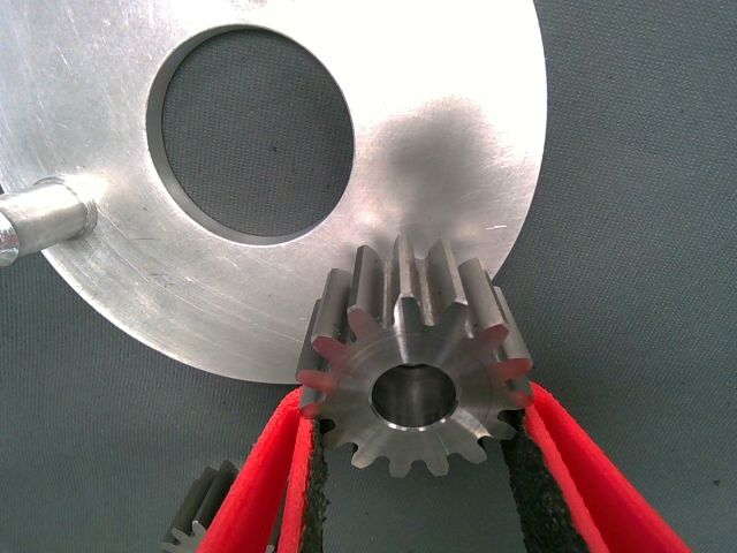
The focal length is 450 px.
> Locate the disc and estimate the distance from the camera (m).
x=461, y=139, 0.100 meters
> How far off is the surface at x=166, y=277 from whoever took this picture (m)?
approx. 0.121 meters
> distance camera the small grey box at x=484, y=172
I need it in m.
not in frame
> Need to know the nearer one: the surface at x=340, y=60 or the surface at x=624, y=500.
the surface at x=624, y=500
